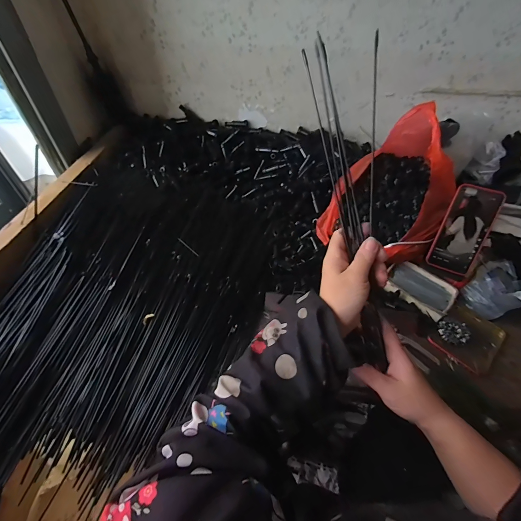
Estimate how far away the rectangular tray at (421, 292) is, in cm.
58.4
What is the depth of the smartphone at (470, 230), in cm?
55.3
